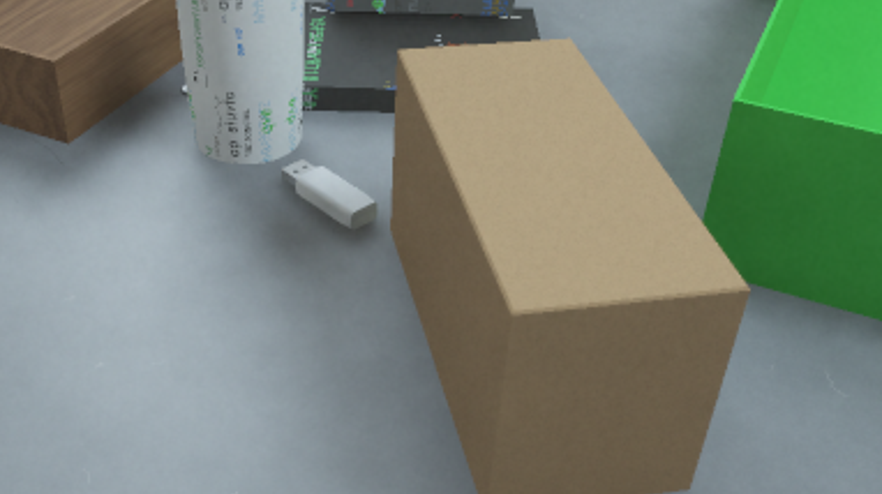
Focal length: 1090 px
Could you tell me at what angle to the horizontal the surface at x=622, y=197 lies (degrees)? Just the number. 0
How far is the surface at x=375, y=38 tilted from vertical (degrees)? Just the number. 90
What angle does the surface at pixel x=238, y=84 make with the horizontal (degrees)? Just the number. 88
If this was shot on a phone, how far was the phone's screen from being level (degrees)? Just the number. 53
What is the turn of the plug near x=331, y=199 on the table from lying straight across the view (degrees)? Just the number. 45
